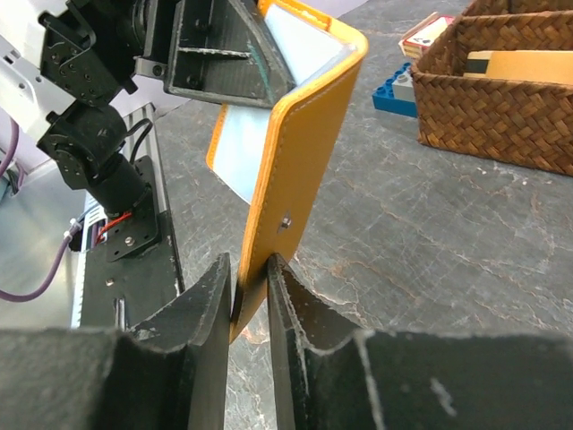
### So how far away from us is the surface at [63, 191] in this picture?
Options: 104 cm | 21 cm | 61 cm | 36 cm
61 cm

### How far does the surface at [184, 202] lie from the point of view of this shot?
Options: 47 cm | 72 cm
47 cm

### How far away does the surface at [451, 130] sit from the point where this was shot?
Options: 35 cm | 24 cm
35 cm

